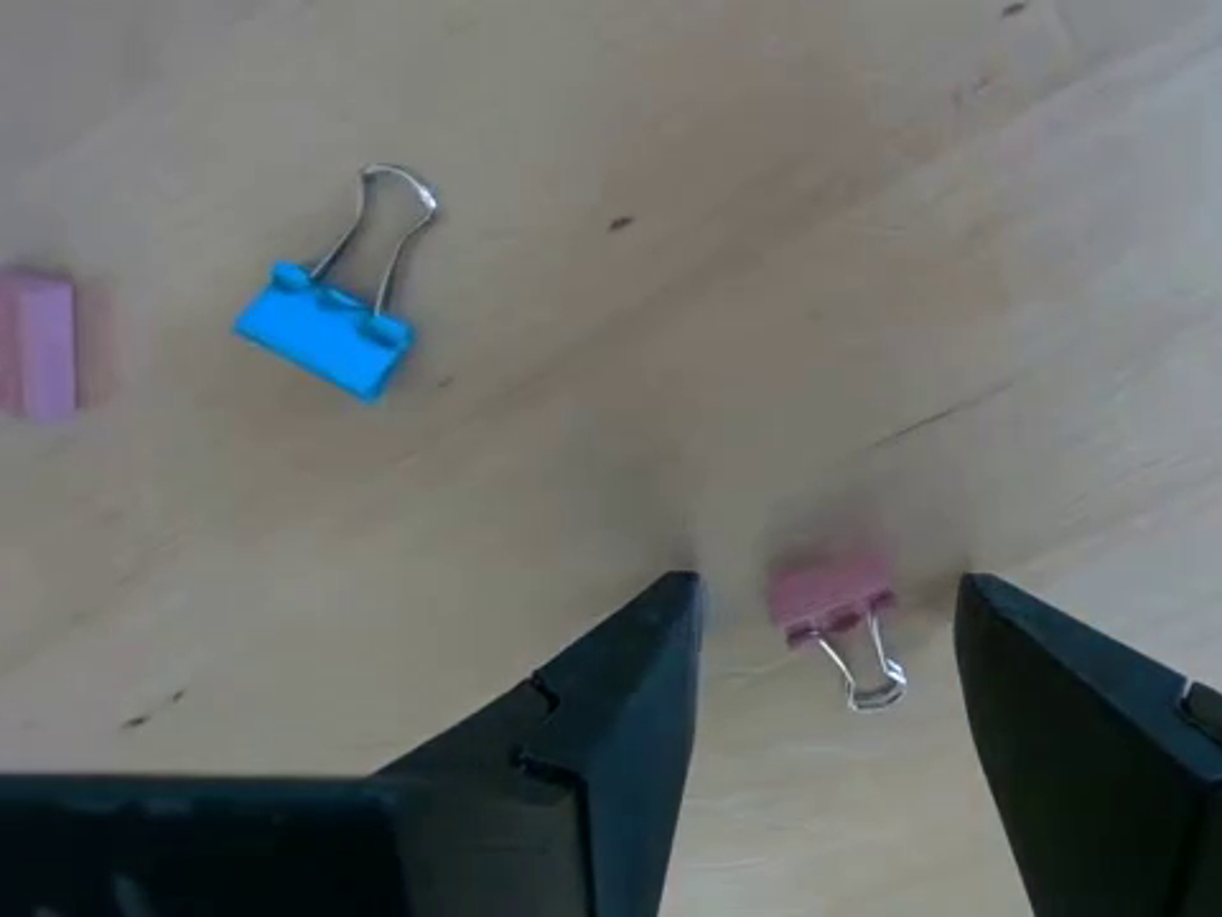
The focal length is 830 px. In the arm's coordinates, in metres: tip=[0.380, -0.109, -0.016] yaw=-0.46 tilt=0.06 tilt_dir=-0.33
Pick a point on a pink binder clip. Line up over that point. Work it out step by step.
Pink binder clip: pixel (833, 597)
Where the gripper would land: (806, 611)
Error right in the picture ≈ 0.003 m
Error up in the picture ≈ 0.006 m
Picture right, in the arm's axes = (cos(yaw), sin(yaw)) = (cos(-0.46), sin(-0.46)) = (0.896, -0.444)
Picture up, in the arm's axes = (-sin(yaw), cos(yaw)) = (0.444, 0.896)
Move = error right × picture right + error up × picture up = 0.003 × (0.896, -0.444) + 0.006 × (0.444, 0.896) = (0.005, 0.004) m
Goal = tip + move = (0.380, -0.109) + (0.005, 0.004) = (0.385, -0.105) m
Length of the move = √(0.005² + 0.004²) = 0.006 m
Lined up to begin with (within 0.02 m)? 0.006 < 0.02, so yes
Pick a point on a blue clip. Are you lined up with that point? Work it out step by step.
Blue clip: pixel (334, 334)
Where the gripper would land: (806, 611)
Error right in the picture ≈ -0.052 m
Error up in the picture ≈ 0.040 m
Picture right, in the arm's axes = (cos(yaw), sin(yaw)) = (cos(-0.46), sin(-0.46)) = (0.896, -0.444)
Picture up, in the arm's axes = (-sin(yaw), cos(yaw)) = (0.444, 0.896)
Move = error right × picture right + error up × picture up = -0.052 × (0.896, -0.444) + 0.040 × (0.444, 0.896) = (-0.029, 0.059) m
Goal = tip + move = (0.380, -0.109) + (-0.029, 0.059) = (0.351, -0.050) m
Length of the move = √((-0.029)² + 0.059²) = 0.066 m
Lined up (within 0.02 m)? 0.066 ≥ 0.02, so no
